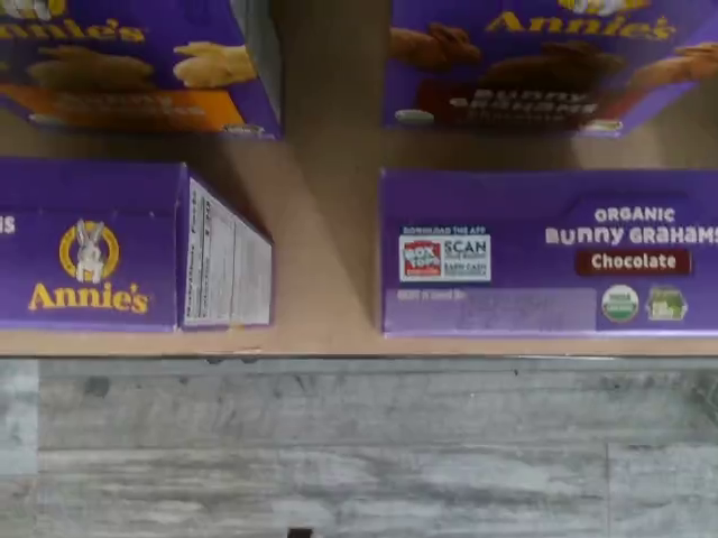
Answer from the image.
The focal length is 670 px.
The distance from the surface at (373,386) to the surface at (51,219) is 29.4 centimeters.
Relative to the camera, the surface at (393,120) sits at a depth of 36.9 centimeters.
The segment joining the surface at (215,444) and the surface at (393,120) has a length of 23.8 centimeters.
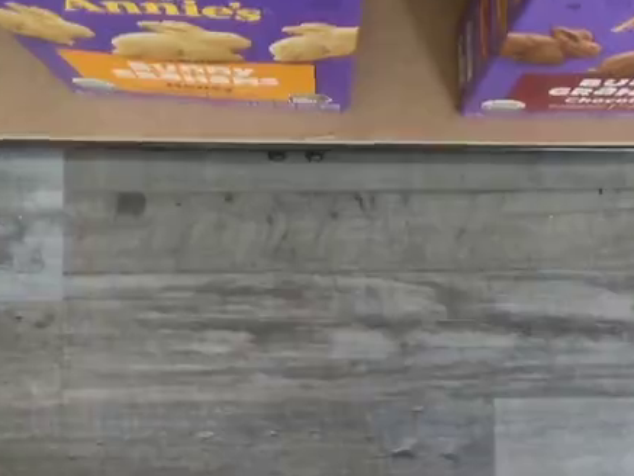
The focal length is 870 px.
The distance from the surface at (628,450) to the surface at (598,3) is 30.3 centimeters.
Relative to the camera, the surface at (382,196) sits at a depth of 51.5 centimeters.
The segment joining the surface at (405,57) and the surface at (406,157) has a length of 7.9 centimeters.
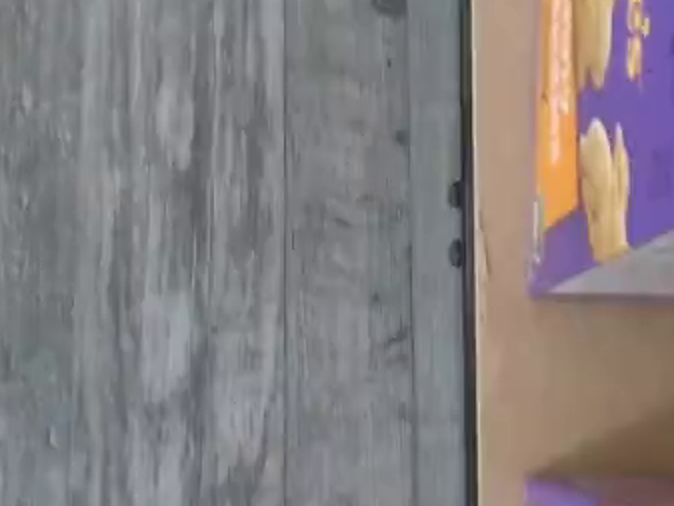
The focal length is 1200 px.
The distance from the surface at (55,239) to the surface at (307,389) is 10.6 centimeters.
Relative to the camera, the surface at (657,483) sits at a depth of 33.2 centimeters.
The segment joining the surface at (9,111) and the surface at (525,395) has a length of 21.7 centimeters.
